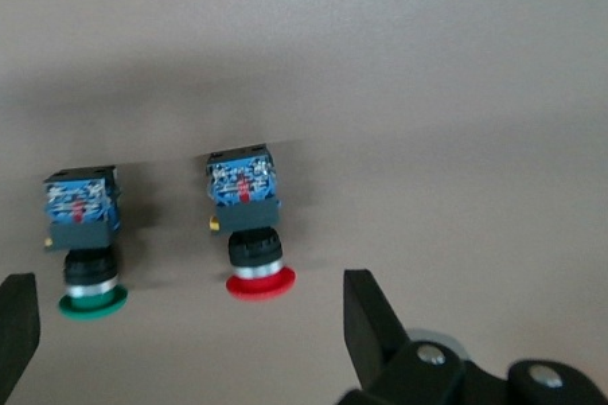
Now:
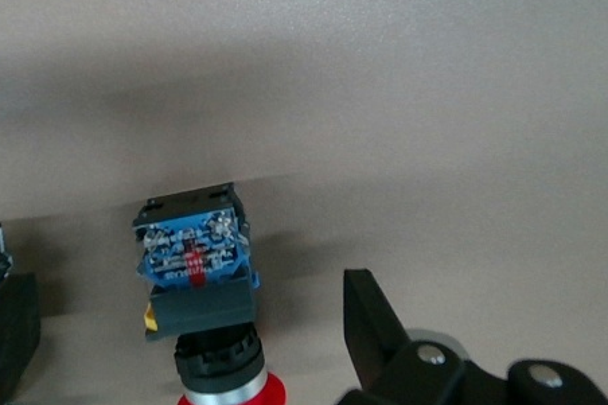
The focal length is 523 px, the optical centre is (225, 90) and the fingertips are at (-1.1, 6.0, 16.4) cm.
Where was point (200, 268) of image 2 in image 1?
[247, 191]
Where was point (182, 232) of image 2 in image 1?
[236, 169]
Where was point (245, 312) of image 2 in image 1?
[272, 220]
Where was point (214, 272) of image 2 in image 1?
[255, 194]
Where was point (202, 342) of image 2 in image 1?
[245, 237]
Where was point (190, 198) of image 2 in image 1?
[240, 150]
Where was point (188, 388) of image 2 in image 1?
[235, 265]
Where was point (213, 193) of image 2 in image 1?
[254, 148]
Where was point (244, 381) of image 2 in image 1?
[269, 261]
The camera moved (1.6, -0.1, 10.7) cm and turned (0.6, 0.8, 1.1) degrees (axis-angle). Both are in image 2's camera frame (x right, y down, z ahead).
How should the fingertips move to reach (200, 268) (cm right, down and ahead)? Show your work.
Same point in image 1: (247, 191)
Lens distortion: small
With the camera's turn undone = (247, 191) rotated by (-0.6, -0.8, -1.1) degrees = (242, 196)
Shift in y = 196 - 268 = -72 px
Pixels from centre = 196 - 90 = 106 px
Depth = (focal length × move down - pixels from centre × move ahead) / shift = (523 × (-0.1) - 106 × 10.7) / (-72) = (-52.3 - 1134.2) / (-72) = -1186.5 / (-72) = 16.5 cm
Right of the camera = (x - centre x) × depth / focal length = (200 - 225) × 16.5 / 523 = -0.8 cm
Down from the camera = (y - centre y) × depth / focal length = (268 - 90) × 16.5 / 523 = 5.6 cm
From the fingertips = (right, down, depth) - fingertips = (-0.8, 5.6, 16.5) - (-1.1, 6.0, 16.4) = (0.3, -0.4, 0.1) cm
Between the fingers? yes
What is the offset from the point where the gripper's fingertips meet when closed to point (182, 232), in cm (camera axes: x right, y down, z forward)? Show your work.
Same point in image 1: (236, 169)
Lens distortion: small
With the camera's turn undone = (236, 169) rotated by (-0.6, -0.8, -1.1) degrees = (230, 174)
Shift in y = 174 - 232 = -58 px
Pixels from centre = 174 - 90 = 84 px
Depth = (focal length × move down - pixels from centre × move ahead) / shift = (523 × (-0.1) - 84 × 10.7) / (-58) = (-52.3 - 898.8) / (-58) = -951.1 / (-58) = 16.4 cm
Right of the camera = (x - centre x) × depth / focal length = (182 - 225) × 16.4 / 523 = -1.3 cm
Down from the camera = (y - centre y) × depth / focal length = (232 - 90) × 16.4 / 523 = 4.5 cm
From the fingertips = (right, down, depth) - fingertips = (-1.3, 4.5, 16.4) - (-1.1, 6.0, 16.4) = (-0.2, -1.5, 0.0) cm
Between the fingers? maybe
